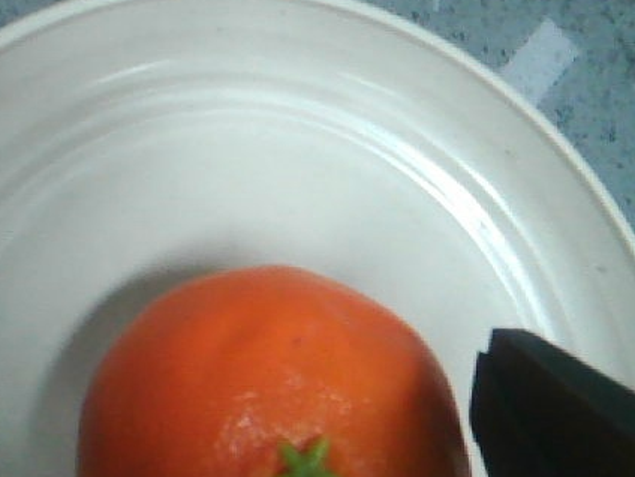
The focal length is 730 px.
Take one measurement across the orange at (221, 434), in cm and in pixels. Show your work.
Real size ~ 6.3 cm
Endpoints: (80, 434), (462, 434)
Size in pixels = 462 - 80 = 382 px
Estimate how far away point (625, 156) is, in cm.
22.1
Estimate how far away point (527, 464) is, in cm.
9.0
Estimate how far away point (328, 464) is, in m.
0.108
